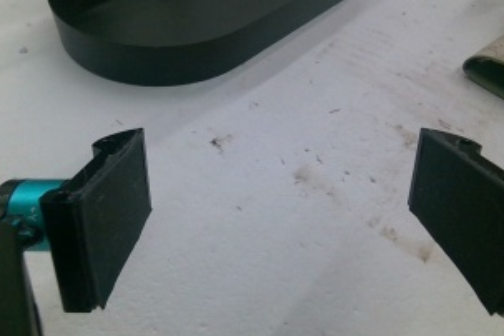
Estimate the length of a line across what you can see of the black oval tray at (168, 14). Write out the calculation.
Real size ≈ 19.8 cm
Edges: (55, 15), (315, 15)
Size in the image = 315 - 55 = 260 px
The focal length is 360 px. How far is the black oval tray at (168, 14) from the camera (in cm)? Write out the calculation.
Depth = focal length * real size / size in the image = 360 * 19.8 / 260 = 27.4 cm
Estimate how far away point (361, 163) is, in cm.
20.4
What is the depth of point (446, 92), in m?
0.256
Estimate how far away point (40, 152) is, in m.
0.191
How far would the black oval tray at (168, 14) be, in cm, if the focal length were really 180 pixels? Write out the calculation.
Depth = focal length * real size / size in the image = 180 * 19.8 / 260 = 13.7 cm
